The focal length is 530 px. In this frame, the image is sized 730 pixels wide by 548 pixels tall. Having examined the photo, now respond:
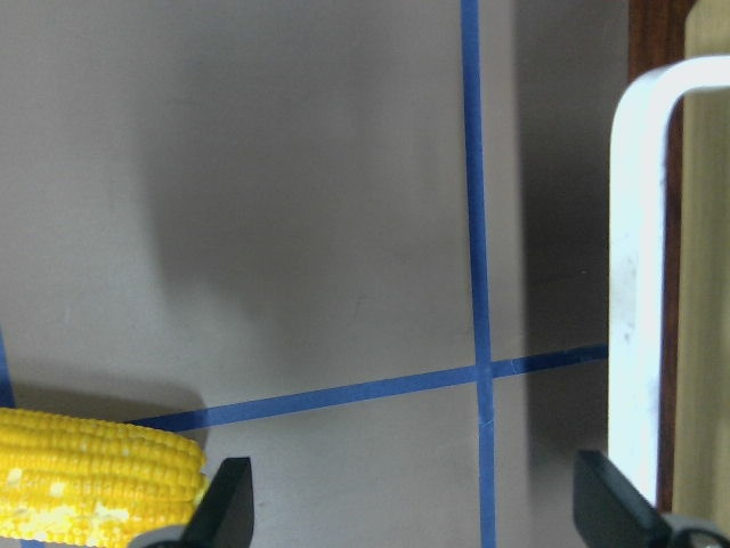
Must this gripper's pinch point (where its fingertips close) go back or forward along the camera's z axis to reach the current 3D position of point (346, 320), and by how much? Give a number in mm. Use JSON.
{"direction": "forward", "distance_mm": 120}

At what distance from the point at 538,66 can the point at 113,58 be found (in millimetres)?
212

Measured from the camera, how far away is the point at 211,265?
0.848ft

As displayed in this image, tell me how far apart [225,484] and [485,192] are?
0.695 feet

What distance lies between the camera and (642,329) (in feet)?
0.476

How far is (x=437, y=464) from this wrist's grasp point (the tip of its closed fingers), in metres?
0.159

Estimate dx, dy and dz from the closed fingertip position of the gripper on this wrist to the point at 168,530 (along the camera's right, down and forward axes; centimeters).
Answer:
(-9.7, 5.0, 6.2)

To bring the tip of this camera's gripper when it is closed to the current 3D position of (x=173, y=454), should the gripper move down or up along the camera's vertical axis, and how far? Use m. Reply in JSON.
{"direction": "down", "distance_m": 0.021}

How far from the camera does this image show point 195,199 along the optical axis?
25.2 centimetres

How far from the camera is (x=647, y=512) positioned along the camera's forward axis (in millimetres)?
113

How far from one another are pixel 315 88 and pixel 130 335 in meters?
0.149

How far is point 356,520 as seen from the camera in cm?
30.1

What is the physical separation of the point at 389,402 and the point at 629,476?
0.501ft

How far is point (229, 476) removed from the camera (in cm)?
13.2

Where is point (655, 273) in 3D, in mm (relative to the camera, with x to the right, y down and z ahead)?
(77, -1, 141)

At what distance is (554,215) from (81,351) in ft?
0.844

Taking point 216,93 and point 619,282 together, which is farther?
point 216,93

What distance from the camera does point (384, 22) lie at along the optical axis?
0.858ft

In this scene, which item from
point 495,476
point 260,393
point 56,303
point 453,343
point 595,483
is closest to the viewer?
point 595,483

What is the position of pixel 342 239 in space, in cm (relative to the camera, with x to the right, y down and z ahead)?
(-1.3, -1.9, 27.3)

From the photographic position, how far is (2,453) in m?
0.209

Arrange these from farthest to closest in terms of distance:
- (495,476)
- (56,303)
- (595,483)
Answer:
(495,476)
(56,303)
(595,483)

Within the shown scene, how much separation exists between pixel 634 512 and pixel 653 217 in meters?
0.072

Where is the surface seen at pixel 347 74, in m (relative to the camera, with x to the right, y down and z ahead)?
(-0.010, -0.099, 0.261)

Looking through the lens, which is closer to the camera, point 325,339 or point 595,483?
point 595,483

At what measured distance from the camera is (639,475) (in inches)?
6.08
